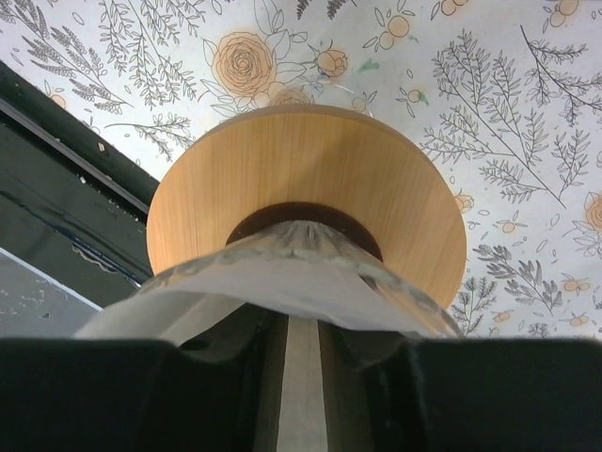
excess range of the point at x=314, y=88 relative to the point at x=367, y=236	109 millimetres
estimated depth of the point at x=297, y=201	126 millimetres
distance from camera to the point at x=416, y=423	39 millimetres
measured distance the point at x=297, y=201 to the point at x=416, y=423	93 millimetres
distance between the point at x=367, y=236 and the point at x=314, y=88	146 millimetres
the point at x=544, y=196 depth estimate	272 millimetres
